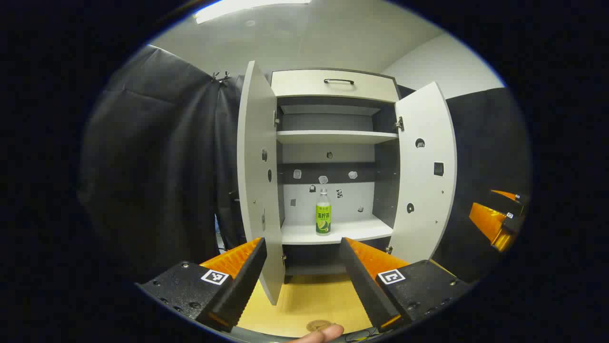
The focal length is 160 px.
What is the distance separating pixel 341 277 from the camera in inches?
24.77

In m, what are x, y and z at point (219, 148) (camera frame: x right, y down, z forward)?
(-0.495, -0.171, 0.787)

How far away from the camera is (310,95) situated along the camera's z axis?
1.577 feet

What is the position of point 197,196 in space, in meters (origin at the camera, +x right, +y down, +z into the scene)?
(-0.529, 0.128, 0.618)

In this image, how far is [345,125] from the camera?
2.453 feet

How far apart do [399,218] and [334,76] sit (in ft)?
2.150

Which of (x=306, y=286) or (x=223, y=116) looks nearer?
(x=306, y=286)

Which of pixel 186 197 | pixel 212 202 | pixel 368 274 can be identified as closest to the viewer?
pixel 368 274

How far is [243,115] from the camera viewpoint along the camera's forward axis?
0.793 feet

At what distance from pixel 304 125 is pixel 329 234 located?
60.1 centimetres

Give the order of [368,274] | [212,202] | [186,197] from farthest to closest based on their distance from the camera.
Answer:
1. [212,202]
2. [186,197]
3. [368,274]

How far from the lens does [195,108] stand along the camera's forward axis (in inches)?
22.99

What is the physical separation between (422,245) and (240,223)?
95.7 centimetres

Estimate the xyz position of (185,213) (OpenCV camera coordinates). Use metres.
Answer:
(-0.542, 0.204, 0.522)

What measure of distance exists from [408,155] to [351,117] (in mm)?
429

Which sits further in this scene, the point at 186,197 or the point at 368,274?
the point at 186,197

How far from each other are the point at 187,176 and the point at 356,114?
922 millimetres

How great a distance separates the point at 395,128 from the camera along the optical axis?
49.6 cm

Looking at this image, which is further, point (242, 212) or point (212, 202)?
point (212, 202)

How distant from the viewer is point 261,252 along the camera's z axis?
0.129m

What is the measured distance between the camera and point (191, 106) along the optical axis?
55.2cm

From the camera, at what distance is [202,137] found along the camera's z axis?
0.667 m

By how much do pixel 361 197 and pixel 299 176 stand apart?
1.157ft
